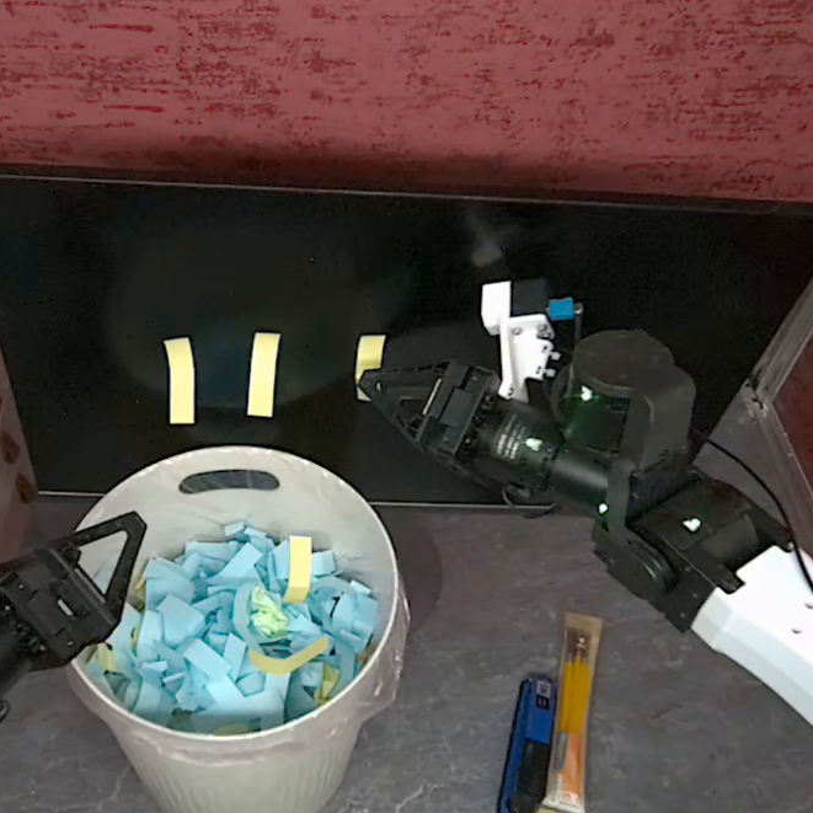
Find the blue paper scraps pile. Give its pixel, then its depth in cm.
(250, 629), 73.8 cm
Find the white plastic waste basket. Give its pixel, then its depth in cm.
(247, 659), 71.3 cm
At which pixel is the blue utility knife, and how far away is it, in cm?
(524, 771), 86.1 cm
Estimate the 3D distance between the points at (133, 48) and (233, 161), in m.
0.155
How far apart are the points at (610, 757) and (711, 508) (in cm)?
46.4
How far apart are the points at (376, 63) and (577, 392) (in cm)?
53.9
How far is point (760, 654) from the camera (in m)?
0.500
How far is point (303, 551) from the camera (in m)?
0.770
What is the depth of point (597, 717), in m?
0.917
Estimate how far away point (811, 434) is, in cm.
119.0
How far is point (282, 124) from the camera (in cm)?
97.7
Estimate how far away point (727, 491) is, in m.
0.541
